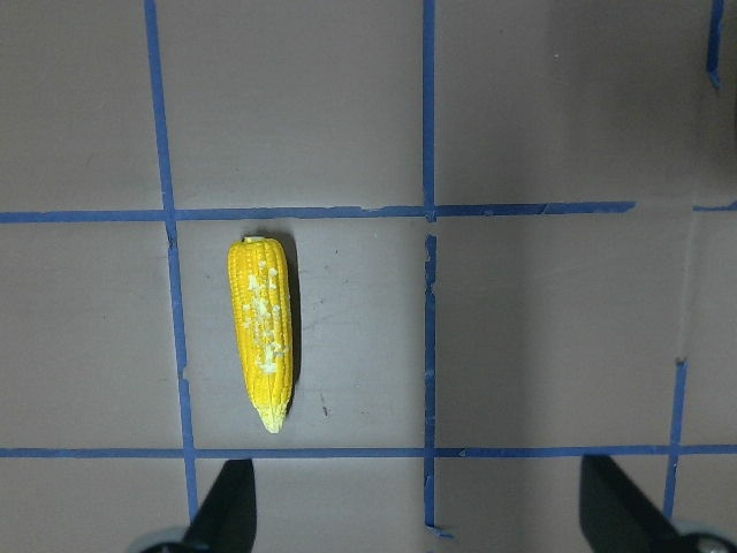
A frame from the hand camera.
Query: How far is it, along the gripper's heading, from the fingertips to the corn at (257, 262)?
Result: 29.0 centimetres
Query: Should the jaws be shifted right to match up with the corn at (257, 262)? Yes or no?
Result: no
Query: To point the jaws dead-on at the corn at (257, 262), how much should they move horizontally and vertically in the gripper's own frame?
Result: left 10.8 centimetres, up 4.1 centimetres
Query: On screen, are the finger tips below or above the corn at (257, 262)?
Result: below
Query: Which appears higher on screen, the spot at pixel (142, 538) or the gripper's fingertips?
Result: the gripper's fingertips
